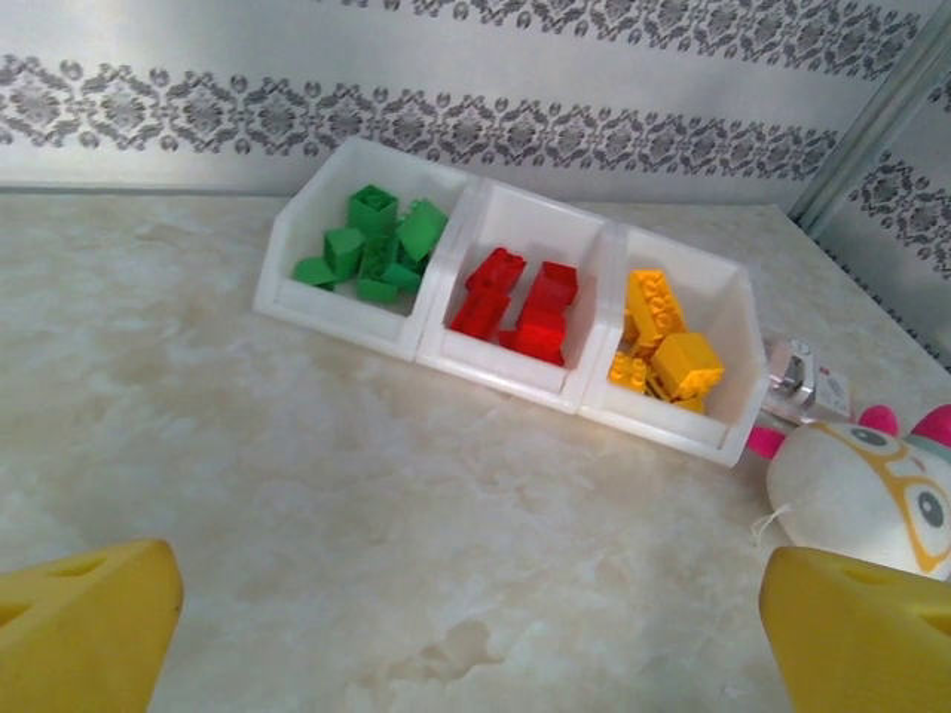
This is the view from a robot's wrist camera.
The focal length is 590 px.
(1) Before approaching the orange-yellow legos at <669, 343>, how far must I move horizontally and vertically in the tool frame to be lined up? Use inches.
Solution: 6.0 inches to the right, 4.4 inches down.
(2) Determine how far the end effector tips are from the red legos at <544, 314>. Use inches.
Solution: 13.8 inches.
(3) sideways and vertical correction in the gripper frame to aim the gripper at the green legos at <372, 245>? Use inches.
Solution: 3.3 inches to the left, 2.3 inches down.
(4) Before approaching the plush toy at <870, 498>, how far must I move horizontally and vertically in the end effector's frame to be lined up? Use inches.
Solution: 9.7 inches to the right, 6.3 inches down.
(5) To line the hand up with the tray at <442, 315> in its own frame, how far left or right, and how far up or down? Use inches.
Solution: 0.8 inches to the left, 3.1 inches down.
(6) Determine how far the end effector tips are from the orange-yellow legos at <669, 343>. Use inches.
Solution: 15.3 inches.
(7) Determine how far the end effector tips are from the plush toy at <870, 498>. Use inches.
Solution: 14.4 inches.
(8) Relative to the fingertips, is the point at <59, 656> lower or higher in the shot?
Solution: Lower.
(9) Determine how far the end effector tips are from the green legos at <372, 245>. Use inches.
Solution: 16.9 inches.
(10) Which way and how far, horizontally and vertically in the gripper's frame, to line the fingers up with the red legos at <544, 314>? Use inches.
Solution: 2.2 inches to the right, 3.4 inches down.
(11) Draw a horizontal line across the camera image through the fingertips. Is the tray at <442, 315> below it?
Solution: No.
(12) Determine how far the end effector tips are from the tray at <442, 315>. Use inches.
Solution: 12.7 inches.
